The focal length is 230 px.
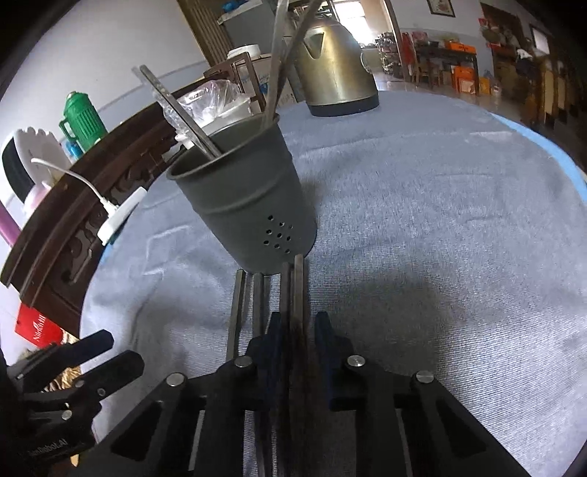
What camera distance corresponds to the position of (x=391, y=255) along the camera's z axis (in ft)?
0.498

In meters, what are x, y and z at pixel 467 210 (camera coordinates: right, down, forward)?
(0.148, -0.042, 0.152)

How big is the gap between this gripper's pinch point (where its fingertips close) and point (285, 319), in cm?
1.4

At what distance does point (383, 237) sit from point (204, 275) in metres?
0.161

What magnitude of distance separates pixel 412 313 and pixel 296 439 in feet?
0.330

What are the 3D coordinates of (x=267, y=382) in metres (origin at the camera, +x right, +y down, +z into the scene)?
(-0.010, 0.043, 0.070)

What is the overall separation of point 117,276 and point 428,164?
448 millimetres

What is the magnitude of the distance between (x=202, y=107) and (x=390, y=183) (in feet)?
1.193

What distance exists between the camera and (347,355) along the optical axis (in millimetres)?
85

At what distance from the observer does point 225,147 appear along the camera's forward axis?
0.154 metres

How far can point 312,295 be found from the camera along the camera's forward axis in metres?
0.152

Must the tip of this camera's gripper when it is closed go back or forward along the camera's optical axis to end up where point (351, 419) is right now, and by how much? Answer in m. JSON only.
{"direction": "back", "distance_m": 0.033}

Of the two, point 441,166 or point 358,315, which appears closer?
point 358,315

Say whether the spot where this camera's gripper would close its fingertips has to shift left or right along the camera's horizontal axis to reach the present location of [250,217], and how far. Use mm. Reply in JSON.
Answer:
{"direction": "left", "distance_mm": 28}

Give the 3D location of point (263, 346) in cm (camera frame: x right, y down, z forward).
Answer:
(-1.4, 3.7, 8.9)

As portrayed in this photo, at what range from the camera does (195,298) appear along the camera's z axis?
0.610ft

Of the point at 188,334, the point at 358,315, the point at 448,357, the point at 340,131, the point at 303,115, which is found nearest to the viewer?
the point at 448,357

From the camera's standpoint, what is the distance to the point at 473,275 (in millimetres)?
119

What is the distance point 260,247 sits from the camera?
0.493 ft

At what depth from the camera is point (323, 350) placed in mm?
89

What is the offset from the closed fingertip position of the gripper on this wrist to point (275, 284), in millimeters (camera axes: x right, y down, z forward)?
(-17, -17, 38)

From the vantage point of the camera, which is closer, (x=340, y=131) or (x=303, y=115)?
(x=340, y=131)

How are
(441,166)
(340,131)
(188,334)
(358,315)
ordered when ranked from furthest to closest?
(340,131), (441,166), (188,334), (358,315)

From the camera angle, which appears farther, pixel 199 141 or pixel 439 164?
pixel 439 164

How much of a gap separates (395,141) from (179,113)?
25.8 centimetres

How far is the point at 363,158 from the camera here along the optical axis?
0.798ft

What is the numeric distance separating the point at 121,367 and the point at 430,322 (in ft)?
0.617
